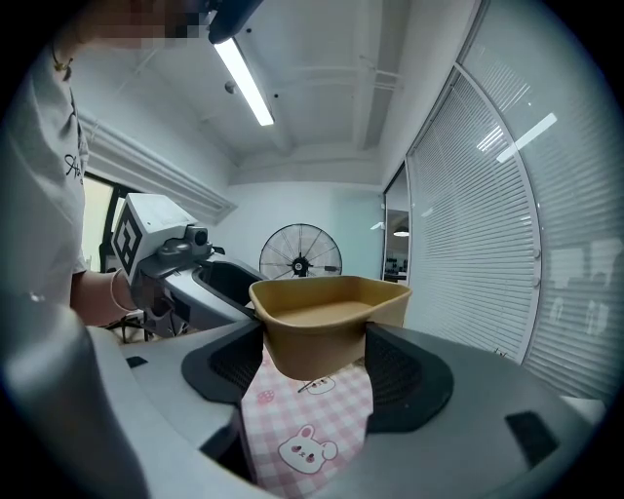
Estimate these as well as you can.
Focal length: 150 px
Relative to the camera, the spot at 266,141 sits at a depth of 2.51 metres.
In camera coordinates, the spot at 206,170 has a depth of 2.19 metres.
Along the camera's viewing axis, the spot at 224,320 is 0.09 metres out.
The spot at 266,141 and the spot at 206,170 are 1.30 metres apart.
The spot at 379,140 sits 2.32 metres from the camera.
